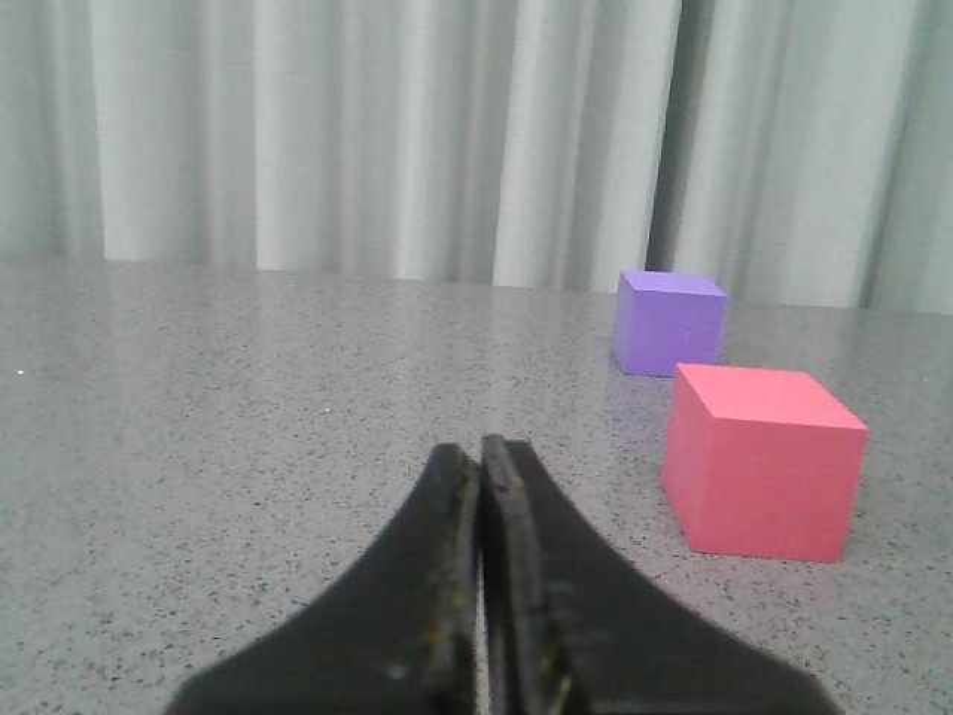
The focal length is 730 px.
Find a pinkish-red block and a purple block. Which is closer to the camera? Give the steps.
Pinkish-red block: at (761, 459), depth ≈ 28.5 cm
Purple block: at (667, 321), depth ≈ 47.8 cm
Comparison: 28.5 < 47.8
Answer: pinkish-red block
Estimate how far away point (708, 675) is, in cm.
5.9
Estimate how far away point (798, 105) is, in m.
0.696
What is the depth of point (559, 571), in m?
0.078
